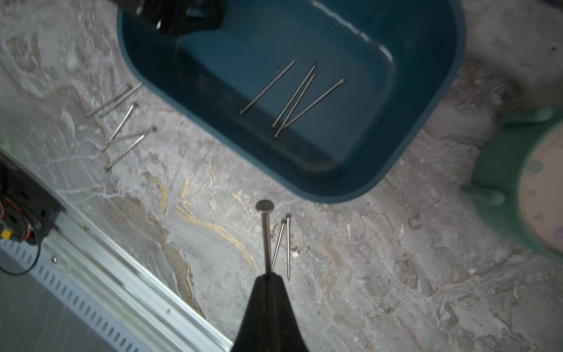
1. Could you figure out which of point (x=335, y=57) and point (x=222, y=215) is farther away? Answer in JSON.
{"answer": "point (x=222, y=215)"}
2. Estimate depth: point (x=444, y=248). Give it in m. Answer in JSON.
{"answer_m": 0.209}
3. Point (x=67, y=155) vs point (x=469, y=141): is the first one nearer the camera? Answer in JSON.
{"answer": false}
